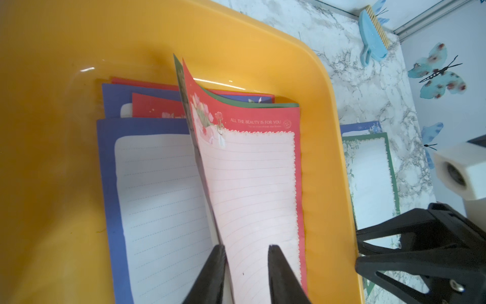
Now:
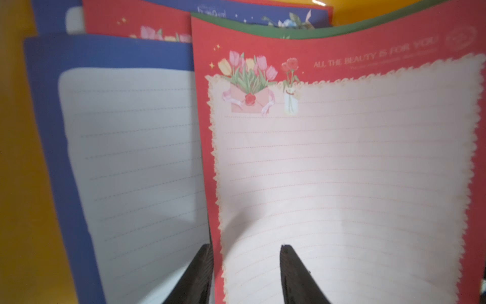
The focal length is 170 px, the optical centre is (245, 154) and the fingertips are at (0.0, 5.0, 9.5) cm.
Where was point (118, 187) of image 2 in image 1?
[143, 206]
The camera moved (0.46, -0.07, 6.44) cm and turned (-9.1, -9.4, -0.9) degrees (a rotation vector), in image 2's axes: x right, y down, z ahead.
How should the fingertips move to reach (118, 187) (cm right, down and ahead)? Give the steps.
Match in image 1: (143, 206)
Lens distortion: small
Corrected for the turn = (143, 206) rotated by (9.1, 9.4, 0.9) degrees = (180, 174)
Disparity in x = 180 − 118 = 62 px
Pixels from centre = 180 − 245 = -65 px
Depth = (focal length × move right − pixels from centre × move ahead) / disparity = (170 × 0.46 − (-65) × 6.44) / 62 = (78.2 − (-418.6)) / 62 = 496.8 / 62 = 8.0 cm
Right of the camera ≈ -6.0 cm
Down from the camera ≈ 1.4 cm
Offset = (right, down, depth) − fingertips = (-6.0, 1.4, 8.0) − (0.0, 5.0, 9.5) = (-6.0, -3.6, -1.5) cm
Would closing now pinch that exact spot? no
